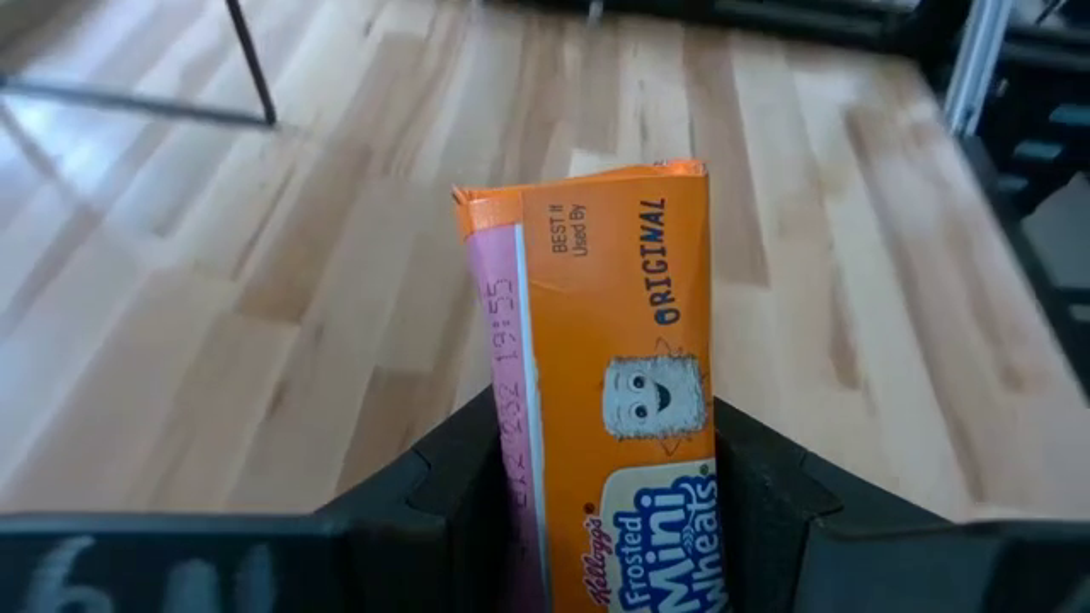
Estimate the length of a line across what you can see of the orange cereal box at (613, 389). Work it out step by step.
Physical size ≈ 2.9 cm
Edge pixels: (496, 394), (709, 385)
Apparent size = √((709 - 496)² + (394 - 385)²) = 213 px
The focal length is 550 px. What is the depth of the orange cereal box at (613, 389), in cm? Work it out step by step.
Distance = focal length · physical size / apparent size = 550 · 2.9 / 213 = 7.5 cm
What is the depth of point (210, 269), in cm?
30.8
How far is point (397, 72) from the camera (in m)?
0.43
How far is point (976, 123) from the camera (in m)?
0.47
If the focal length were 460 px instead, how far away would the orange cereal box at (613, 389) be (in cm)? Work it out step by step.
Distance = focal length · physical size / apparent size = 460 · 2.9 / 213 = 6.3 cm
